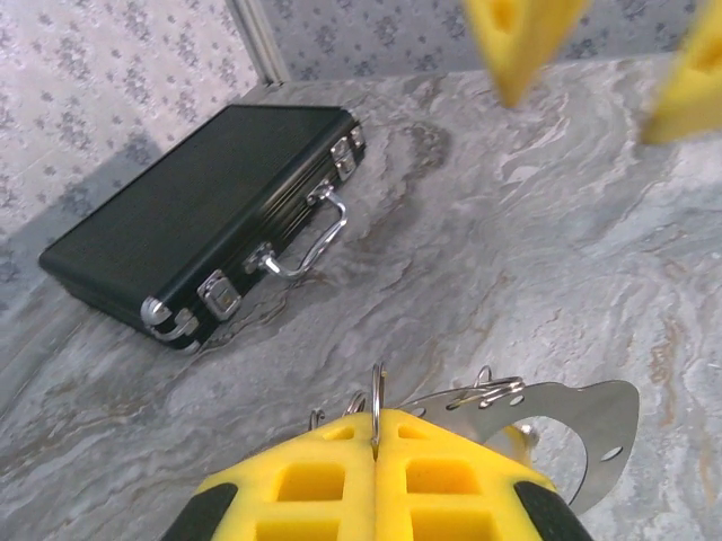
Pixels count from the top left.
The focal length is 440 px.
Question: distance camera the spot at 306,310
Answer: Roughly 37.3 centimetres from the viewpoint.

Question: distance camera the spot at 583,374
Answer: Roughly 27.3 centimetres from the viewpoint.

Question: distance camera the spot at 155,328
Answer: Roughly 33.8 centimetres from the viewpoint.

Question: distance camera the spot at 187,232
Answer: Roughly 38.3 centimetres from the viewpoint.

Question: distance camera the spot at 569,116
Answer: Roughly 46.4 centimetres from the viewpoint.

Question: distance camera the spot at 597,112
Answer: Roughly 45.7 centimetres from the viewpoint.

